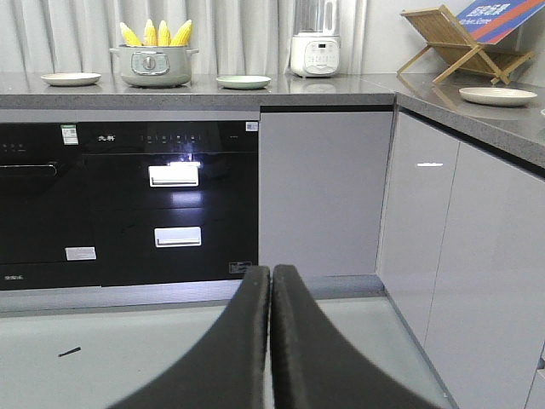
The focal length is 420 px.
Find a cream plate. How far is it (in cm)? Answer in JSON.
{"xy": [230, 81], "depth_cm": 148.5}
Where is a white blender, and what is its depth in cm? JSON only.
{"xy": [317, 40], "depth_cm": 176.1}
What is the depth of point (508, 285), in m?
0.892
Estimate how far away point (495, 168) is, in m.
0.911
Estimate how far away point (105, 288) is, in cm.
162.2
